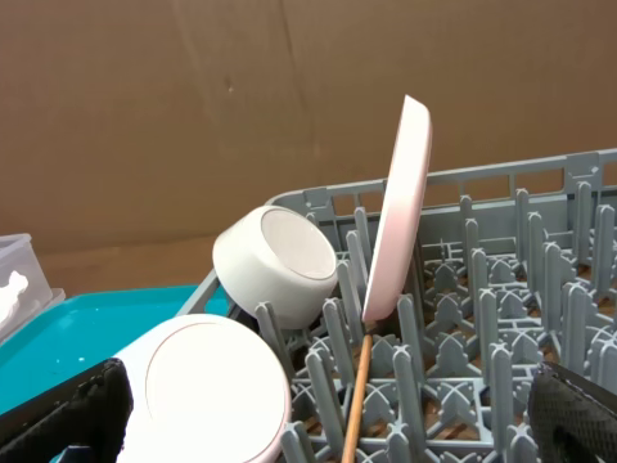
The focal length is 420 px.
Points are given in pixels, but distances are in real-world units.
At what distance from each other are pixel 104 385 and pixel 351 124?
0.531m

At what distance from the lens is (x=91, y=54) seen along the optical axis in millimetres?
628

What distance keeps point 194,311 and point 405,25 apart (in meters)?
0.419

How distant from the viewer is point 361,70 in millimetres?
541

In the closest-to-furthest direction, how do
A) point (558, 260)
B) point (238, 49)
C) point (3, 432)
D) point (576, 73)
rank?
point (3, 432)
point (558, 260)
point (576, 73)
point (238, 49)

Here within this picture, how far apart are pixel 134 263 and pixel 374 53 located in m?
0.488

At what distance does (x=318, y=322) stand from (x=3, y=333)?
422mm

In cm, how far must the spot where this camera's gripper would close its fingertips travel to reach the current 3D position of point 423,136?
21.2

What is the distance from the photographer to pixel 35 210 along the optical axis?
81.0 centimetres

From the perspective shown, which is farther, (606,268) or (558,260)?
(606,268)

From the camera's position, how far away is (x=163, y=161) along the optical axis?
0.681m

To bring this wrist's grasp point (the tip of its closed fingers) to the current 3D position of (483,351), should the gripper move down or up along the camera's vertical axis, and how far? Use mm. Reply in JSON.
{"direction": "down", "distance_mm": 49}

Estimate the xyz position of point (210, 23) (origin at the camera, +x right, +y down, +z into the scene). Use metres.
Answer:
(-0.131, -0.278, 0.562)

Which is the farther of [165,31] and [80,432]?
[165,31]

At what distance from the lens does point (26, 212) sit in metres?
0.821

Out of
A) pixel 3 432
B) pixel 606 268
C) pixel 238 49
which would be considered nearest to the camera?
pixel 3 432

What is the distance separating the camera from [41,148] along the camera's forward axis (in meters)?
0.736

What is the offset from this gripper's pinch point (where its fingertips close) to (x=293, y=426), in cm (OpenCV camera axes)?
(-1.2, 7.6, 14.3)

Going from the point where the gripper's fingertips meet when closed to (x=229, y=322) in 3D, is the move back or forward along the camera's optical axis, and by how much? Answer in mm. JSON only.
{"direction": "forward", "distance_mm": 175}

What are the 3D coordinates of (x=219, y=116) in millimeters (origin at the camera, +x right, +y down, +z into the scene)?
(-130, -169, 619)

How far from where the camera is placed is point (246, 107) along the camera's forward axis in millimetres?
602

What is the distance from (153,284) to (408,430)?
440 millimetres

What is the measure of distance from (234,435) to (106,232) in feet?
2.188

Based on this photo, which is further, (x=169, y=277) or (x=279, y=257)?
(x=169, y=277)

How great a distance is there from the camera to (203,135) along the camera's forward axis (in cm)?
64.1

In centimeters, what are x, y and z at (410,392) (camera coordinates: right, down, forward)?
(6.1, 9.5, 24.4)

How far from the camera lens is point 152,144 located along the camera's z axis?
0.671 metres
